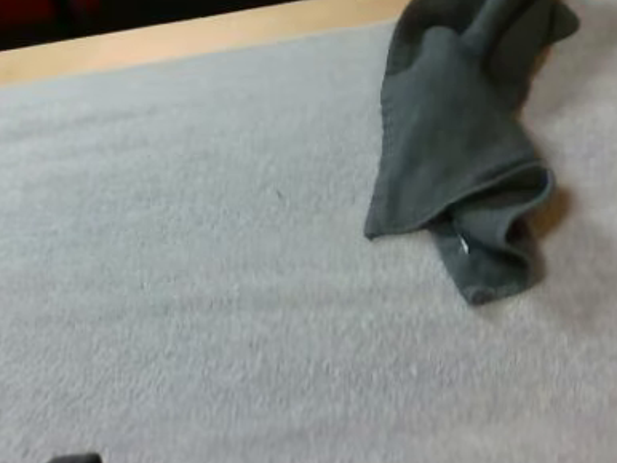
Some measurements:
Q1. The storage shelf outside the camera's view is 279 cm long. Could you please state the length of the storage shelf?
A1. The storage shelf is 279 cm long.

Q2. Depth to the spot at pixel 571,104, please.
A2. 24.5 inches

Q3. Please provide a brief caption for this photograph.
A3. Dark grey cloth on a pale surface

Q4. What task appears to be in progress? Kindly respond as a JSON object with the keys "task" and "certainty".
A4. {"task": "possibly handling or folding a cloth", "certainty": "low"}

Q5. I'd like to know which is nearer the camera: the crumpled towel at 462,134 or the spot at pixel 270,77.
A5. the crumpled towel at 462,134

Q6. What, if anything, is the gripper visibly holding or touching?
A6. Nothing visible

